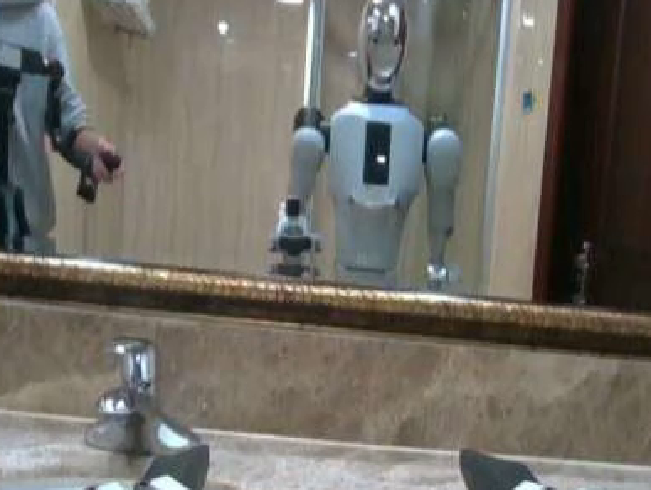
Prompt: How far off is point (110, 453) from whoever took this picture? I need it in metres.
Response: That's 0.330 metres.

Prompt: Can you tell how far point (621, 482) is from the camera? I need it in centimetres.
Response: I'd estimate 34.6 centimetres.

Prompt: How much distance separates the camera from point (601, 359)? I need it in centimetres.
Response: Depth: 36.4 centimetres.

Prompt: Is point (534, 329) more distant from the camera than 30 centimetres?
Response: yes

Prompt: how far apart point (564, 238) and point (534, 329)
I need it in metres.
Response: It's about 0.572 metres.

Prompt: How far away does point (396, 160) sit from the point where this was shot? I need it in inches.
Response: It's about 29.3 inches away.

